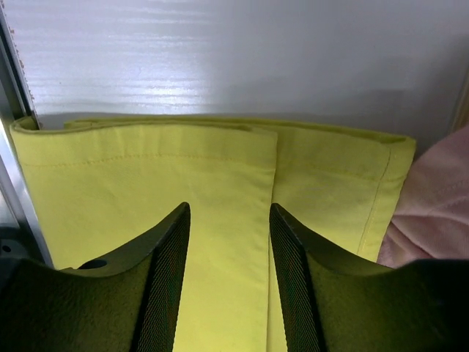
Q: Operator question: is the cloth @ (x=105, y=179) to the gripper's left in this view?
A) No B) Yes
A: B
Q: How far in the gripper's pointing direction does the cloth @ (x=105, y=179) lie beyond the fingertips?
A) 0.027 m B) 0.014 m
A: A
